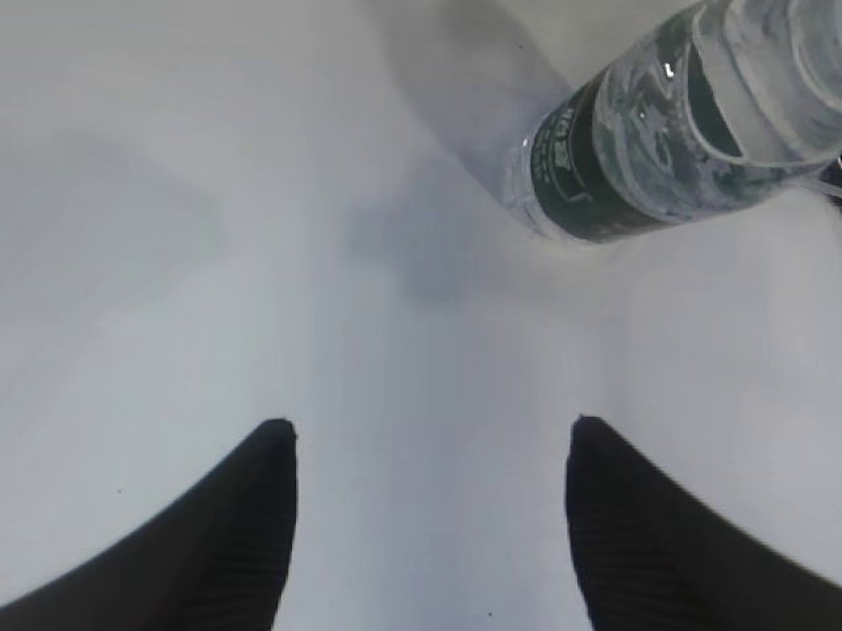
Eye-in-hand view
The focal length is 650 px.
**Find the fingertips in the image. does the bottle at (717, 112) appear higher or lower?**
higher

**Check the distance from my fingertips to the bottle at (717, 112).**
~4.4 inches

